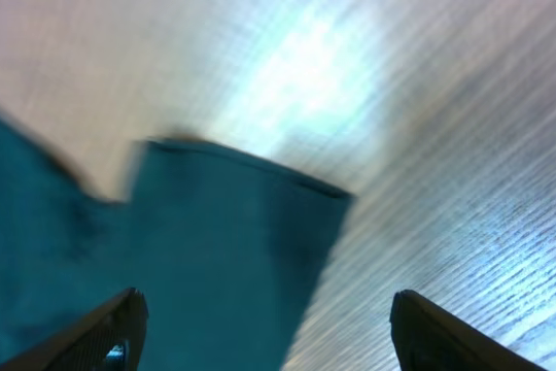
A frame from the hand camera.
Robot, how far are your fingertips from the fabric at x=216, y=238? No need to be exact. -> 9 cm
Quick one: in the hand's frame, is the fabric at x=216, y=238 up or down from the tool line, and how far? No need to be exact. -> down by 3 cm
